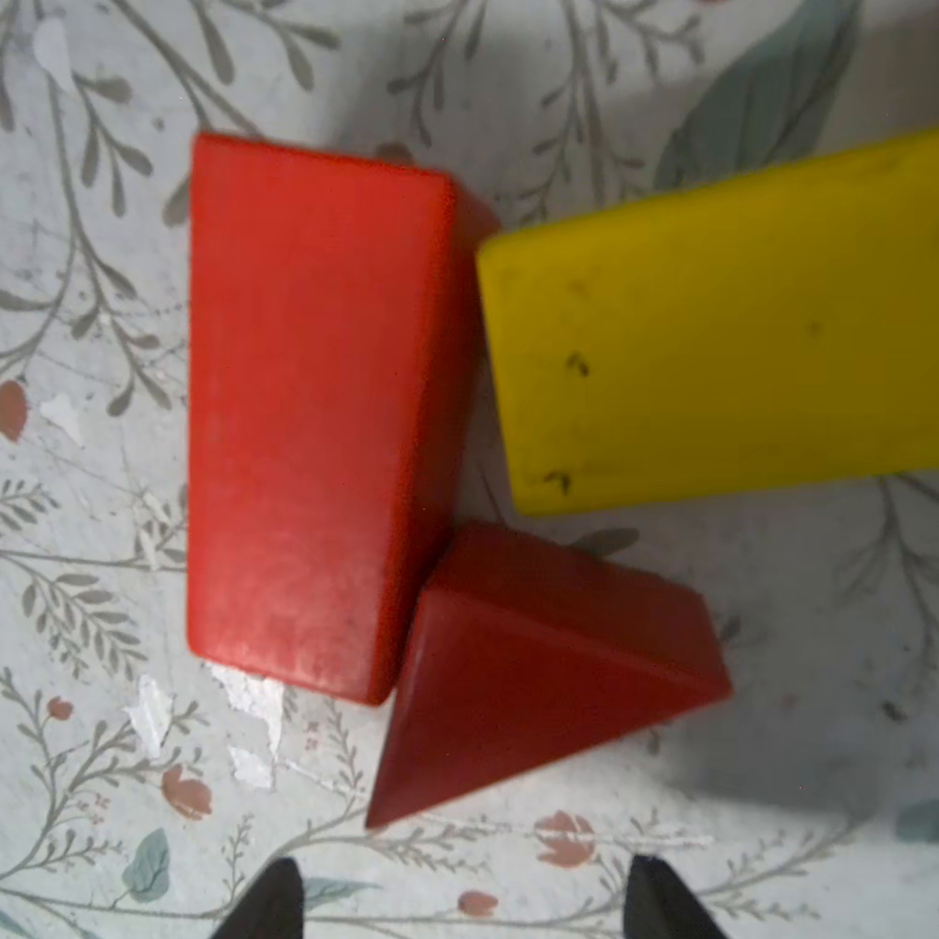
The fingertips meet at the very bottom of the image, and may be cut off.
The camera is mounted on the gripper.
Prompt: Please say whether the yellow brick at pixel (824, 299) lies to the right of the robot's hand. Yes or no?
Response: Yes

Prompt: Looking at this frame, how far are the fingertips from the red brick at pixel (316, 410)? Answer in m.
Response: approx 0.071 m

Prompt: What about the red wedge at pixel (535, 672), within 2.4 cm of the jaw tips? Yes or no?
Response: No

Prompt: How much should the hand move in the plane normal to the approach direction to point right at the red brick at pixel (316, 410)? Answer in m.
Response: 0.019 m to the left, then 0.068 m up

